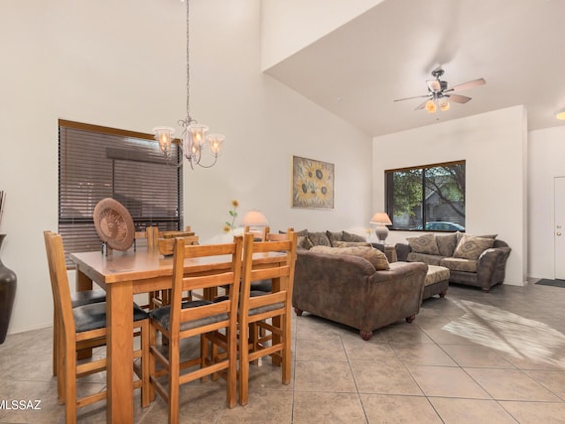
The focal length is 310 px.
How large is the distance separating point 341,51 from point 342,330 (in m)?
3.67

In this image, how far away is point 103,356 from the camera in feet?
8.27

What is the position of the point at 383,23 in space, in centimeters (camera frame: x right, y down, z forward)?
(121, -225, 374)

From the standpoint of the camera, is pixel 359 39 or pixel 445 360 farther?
pixel 359 39

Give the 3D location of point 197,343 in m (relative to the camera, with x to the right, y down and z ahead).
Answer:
(-0.77, 1.18, 2.77)

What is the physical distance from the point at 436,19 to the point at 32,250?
501cm

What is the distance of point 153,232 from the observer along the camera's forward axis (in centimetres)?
304

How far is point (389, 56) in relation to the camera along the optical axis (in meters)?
4.31

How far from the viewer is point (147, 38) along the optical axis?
3.84 metres

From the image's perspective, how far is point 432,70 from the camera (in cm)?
447

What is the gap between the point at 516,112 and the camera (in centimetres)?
524

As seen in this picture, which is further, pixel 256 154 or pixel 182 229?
pixel 256 154

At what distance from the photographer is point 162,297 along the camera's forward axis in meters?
2.94

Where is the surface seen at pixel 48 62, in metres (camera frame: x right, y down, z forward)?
(-2.43, -1.55, 3.15)

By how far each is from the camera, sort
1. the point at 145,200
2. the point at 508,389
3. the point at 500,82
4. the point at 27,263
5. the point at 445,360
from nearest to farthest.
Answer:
the point at 508,389 → the point at 445,360 → the point at 27,263 → the point at 145,200 → the point at 500,82

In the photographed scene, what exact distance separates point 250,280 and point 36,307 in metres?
2.68

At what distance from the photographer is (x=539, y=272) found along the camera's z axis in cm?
583

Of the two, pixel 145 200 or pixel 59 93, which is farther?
pixel 145 200

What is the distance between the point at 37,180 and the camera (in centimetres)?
309

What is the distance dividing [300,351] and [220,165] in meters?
2.92

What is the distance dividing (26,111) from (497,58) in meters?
5.54

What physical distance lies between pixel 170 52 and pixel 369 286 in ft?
12.5

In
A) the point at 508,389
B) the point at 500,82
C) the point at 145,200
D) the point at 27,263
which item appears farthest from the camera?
the point at 500,82
